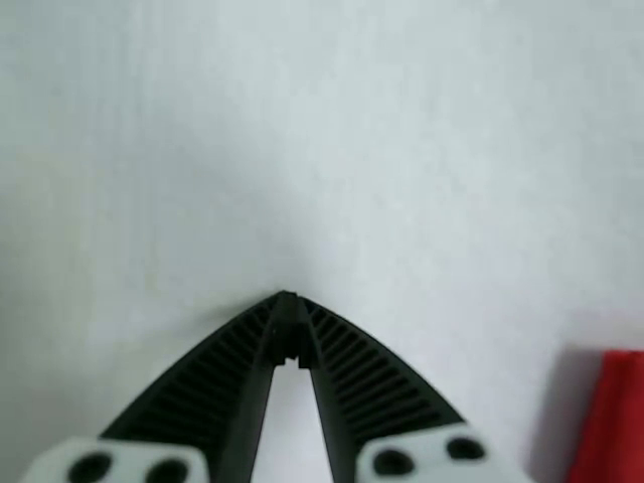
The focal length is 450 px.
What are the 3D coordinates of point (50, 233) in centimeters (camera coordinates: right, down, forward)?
(-7.2, -0.2, 12.1)

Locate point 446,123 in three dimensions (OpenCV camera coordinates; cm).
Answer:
(3.3, -3.2, 12.0)

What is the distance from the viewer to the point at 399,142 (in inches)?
4.74

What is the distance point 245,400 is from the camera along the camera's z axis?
0.088m

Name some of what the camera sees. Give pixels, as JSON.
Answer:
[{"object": "folded red cloth shirt", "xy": [613, 423]}]

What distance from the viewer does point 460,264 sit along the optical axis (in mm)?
128

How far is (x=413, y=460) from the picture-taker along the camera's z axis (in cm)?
6.9

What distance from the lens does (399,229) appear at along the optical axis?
0.125 m

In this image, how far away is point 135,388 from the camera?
130mm

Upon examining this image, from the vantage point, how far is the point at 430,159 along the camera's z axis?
122mm

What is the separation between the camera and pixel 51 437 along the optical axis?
0.132 metres

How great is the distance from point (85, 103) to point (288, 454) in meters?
0.112

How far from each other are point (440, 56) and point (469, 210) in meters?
0.041

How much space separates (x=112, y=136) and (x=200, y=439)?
81 mm

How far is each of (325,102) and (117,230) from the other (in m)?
0.065
